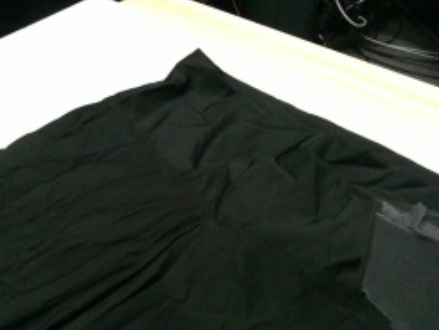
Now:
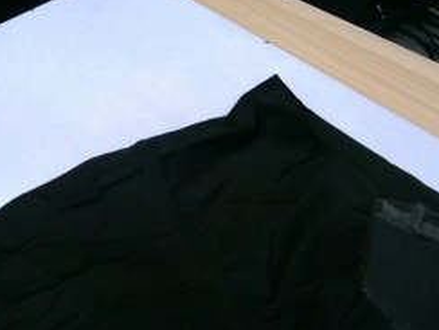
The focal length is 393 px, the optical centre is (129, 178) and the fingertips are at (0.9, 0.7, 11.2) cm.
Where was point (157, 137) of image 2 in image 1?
[118, 93]
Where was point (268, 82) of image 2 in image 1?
[194, 53]
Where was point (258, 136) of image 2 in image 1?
[188, 87]
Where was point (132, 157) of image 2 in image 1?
[101, 104]
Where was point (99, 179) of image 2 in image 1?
[81, 116]
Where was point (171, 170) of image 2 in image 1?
[129, 109]
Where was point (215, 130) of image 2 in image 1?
[158, 84]
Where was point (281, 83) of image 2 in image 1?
[202, 53]
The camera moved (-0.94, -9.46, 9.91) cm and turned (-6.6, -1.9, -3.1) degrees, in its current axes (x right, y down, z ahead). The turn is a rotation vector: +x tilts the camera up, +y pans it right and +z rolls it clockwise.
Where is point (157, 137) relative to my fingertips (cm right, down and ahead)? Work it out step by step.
Same point in image 1: (118, 93)
Lens distortion: small
Without the rotation = (118, 93) rotated by (6.6, 1.9, 3.1) degrees = (137, 44)
Parallax in y = 44 − 137 = -93 px
Pixels from centre = 44 − 178 = -134 px
Depth = (focal length × move down − pixels from centre × move ahead) ÷ parallax = (393 × (-9.46) − (-134) × 9.91) ÷ (-93) = (-3717.78 − (-1327.94)) ÷ (-93) = -2389.84 ÷ (-93) = 25.7 cm
Right of the camera = (x − centre x) × depth ÷ focal length = (157 − 129) × 25.7 ÷ 393 = 1.8 cm
Down from the camera = (y − centre y) × depth ÷ focal length = (137 − 178) × 25.7 ÷ 393 = -2.7 cm
From the fingertips = (right, down, depth) − fingertips = (1.8, -2.7, 25.7) − (0.9, 0.7, 11.2) = (0.9, -3.4, 14.5) cm
If I closed now, would that point be between the fingertips? no
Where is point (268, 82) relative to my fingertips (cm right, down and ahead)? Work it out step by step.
Same point in image 1: (194, 53)
Lens distortion: small
Without the rotation = (194, 53) rotated by (6.6, 1.9, 3.1) degrees = (219, 4)
Parallax in y = 4 − 82 = -78 px
Pixels from centre = 4 − 178 = -174 px
Depth = (focal length × move down − pixels from centre × move ahead) ÷ parallax = (393 × (-9.46) − (-174) × 9.91) ÷ (-78) = (-3717.78 − (-1724.34)) ÷ (-78) = -1993.44 ÷ (-78) = 25.6 cm
Right of the camera ≈ 9.2 cm
Down from the camera ≈ -6.3 cm
From the fingertips = (right, down, depth) − fingertips = (9.2, -6.3, 25.6) − (0.9, 0.7, 11.2) = (8.3, -7.0, 14.4) cm
If I closed now, would that point be between the fingertips? no
